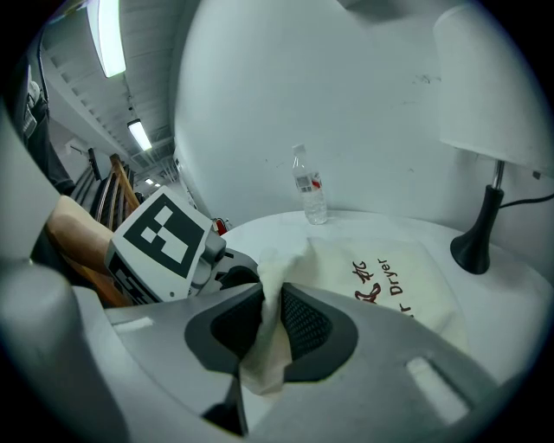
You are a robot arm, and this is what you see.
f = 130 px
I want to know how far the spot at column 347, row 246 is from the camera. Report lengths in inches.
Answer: About 10.4in.
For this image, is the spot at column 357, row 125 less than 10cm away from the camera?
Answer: No
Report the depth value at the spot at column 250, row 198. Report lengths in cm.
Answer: About 85.1cm.
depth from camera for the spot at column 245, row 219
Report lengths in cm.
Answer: 113.1cm from the camera.
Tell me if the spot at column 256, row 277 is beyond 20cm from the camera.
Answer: No
